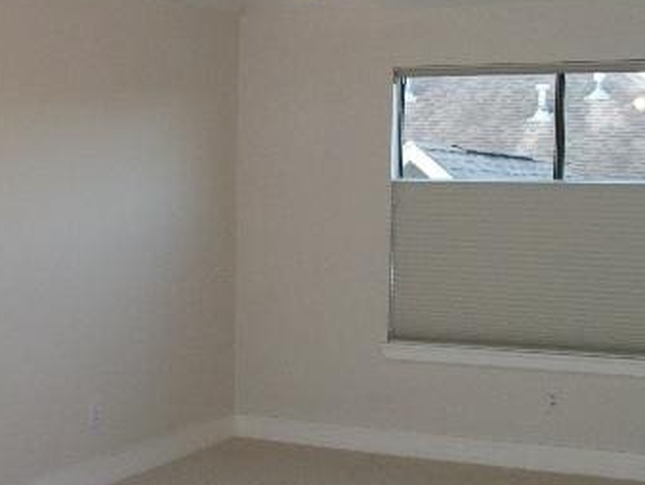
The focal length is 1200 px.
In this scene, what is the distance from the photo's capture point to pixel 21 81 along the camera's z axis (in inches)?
198

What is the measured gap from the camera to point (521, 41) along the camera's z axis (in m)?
6.04

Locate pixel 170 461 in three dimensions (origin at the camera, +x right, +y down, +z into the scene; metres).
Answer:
(-0.77, 1.11, 6.08)

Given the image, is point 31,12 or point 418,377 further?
point 418,377

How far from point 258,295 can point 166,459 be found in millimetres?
1098

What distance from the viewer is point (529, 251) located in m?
6.13

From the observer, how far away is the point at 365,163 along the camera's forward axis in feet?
21.0

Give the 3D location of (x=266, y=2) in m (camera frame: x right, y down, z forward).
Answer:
(-0.31, -1.30, 6.54)

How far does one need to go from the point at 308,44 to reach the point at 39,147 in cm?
189

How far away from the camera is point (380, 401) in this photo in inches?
252

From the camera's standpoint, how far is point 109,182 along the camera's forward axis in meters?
5.63

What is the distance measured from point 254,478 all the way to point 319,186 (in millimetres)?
1651

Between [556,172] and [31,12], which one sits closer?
[31,12]

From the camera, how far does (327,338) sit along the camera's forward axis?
21.4ft

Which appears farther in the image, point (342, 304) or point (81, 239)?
point (342, 304)

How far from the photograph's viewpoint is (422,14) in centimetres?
625

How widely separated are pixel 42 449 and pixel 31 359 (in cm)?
41

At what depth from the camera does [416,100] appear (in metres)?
6.40

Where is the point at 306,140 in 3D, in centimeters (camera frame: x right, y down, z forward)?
(-9, -55, 654)

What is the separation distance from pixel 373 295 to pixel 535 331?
0.88m

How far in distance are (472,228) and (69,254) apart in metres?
2.11
